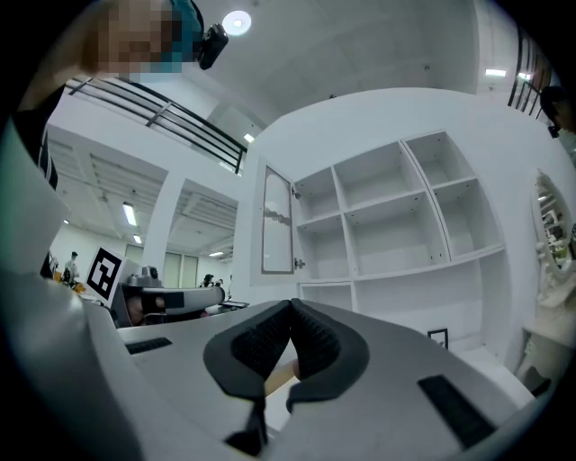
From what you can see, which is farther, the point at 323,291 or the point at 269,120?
the point at 269,120

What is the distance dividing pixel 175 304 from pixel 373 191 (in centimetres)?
99.1

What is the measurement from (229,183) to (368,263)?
189.3 cm

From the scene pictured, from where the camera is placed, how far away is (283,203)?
0.739 meters

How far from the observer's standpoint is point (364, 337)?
51 mm

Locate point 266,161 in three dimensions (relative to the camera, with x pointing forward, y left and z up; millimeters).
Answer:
(707, 131, 379)

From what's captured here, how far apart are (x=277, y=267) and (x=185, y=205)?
2340 millimetres

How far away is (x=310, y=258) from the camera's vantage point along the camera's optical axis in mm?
831

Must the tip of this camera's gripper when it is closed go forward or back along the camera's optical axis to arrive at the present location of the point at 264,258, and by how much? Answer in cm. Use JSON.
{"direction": "forward", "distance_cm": 44.4}

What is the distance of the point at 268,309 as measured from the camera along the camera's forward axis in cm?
9.1

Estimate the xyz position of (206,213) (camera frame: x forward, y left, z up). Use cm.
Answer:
(238.5, 162.2, 30.4)

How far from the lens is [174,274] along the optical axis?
16.664ft

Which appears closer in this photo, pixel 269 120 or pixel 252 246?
pixel 252 246

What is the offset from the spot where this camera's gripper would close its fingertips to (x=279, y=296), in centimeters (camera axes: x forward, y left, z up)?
(92.3, 8.0, -48.9)

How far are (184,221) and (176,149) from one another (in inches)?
69.08

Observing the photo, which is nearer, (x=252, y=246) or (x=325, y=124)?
(x=252, y=246)

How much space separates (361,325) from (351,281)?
55.4 centimetres

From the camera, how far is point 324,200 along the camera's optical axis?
970mm

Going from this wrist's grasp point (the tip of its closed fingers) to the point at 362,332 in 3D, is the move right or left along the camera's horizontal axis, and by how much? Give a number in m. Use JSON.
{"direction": "right", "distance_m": 0.044}

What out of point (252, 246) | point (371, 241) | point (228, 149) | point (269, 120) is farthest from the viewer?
point (269, 120)

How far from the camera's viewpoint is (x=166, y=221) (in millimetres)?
1077

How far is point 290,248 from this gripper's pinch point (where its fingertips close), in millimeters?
599

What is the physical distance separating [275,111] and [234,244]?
167.48 inches

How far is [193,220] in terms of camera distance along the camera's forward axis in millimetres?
2519

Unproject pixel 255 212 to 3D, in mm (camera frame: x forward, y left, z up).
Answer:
(568, 150, 71)

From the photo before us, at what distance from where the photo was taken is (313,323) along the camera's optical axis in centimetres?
7.6

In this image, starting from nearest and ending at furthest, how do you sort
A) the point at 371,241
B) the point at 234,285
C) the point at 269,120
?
the point at 371,241
the point at 234,285
the point at 269,120
